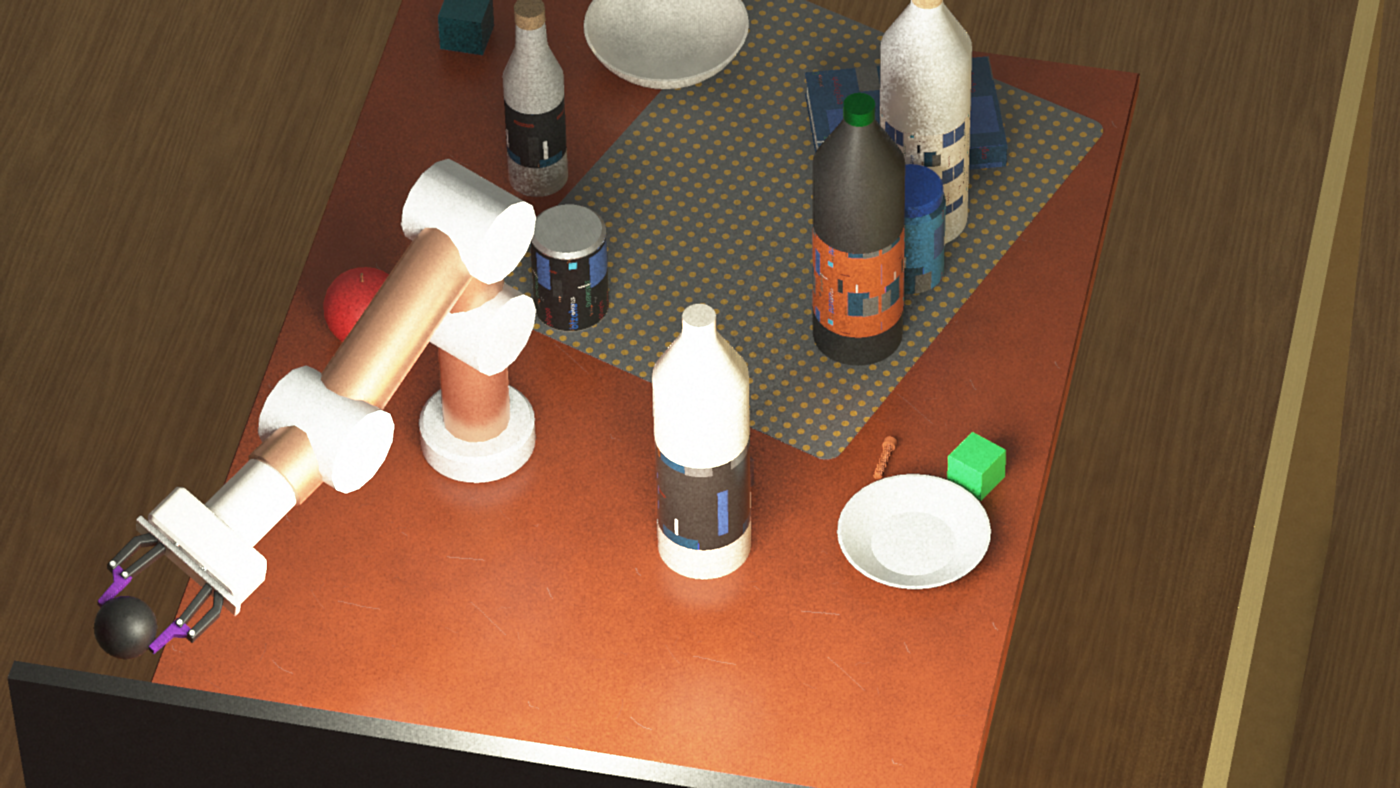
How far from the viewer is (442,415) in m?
5.322

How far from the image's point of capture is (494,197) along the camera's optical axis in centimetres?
509.4

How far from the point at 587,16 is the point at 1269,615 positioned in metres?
1.053

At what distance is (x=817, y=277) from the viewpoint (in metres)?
5.351

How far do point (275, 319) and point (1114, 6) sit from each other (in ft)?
3.637

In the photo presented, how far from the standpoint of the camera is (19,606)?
19.955 ft

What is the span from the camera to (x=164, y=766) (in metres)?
4.748

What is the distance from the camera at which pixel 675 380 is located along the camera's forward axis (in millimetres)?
5051

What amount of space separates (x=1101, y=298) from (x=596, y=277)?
1126 millimetres

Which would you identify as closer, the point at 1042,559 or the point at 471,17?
the point at 471,17

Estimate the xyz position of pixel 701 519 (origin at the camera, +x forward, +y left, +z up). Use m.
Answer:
(5.161, -0.001, -0.116)

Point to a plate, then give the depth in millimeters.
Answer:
(914, 531), 5253 millimeters

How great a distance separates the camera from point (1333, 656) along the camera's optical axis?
19.695 ft

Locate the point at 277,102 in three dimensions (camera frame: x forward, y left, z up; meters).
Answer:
(6.616, 0.502, 0.347)

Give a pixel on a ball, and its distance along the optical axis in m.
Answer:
[125, 627], 4.953 m

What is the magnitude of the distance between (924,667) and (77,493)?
139.1cm

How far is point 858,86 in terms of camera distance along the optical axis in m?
5.627

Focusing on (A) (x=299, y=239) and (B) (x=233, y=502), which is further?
(A) (x=299, y=239)
